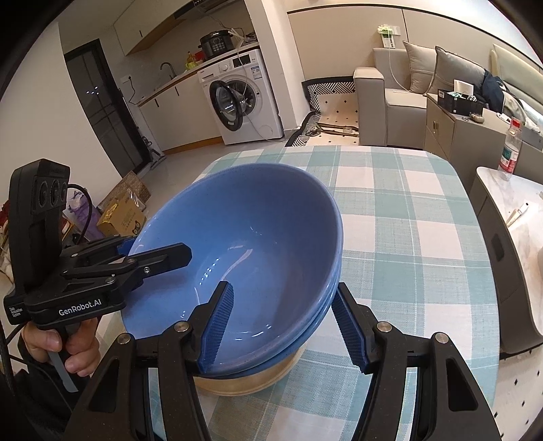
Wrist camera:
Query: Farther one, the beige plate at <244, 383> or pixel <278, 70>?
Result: pixel <278, 70>
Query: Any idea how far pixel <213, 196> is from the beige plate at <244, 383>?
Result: approx. 19.2cm
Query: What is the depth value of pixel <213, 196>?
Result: approx. 18.5cm
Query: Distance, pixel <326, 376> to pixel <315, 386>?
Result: approx. 1.7cm
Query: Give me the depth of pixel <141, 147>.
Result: approx. 200.8cm
